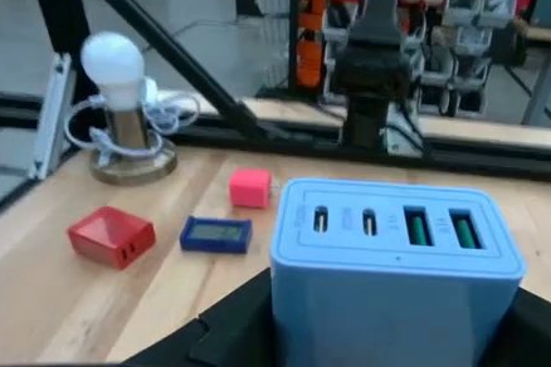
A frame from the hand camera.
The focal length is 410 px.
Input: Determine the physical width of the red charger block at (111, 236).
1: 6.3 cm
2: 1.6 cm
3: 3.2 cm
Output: 1
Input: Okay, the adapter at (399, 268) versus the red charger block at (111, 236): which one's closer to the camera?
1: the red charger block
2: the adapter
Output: 2
